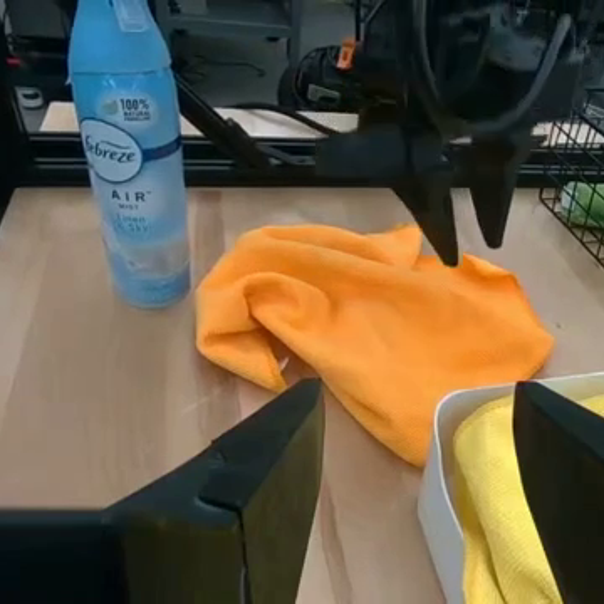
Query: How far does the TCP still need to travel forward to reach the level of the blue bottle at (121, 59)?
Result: ~8.9 inches
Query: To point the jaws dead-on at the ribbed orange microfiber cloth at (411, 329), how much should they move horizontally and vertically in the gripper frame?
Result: 0.7 inches right, 4.1 inches down
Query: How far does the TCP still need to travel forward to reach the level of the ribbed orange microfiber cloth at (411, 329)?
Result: ~11.0 inches
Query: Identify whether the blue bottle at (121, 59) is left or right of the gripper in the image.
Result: Left
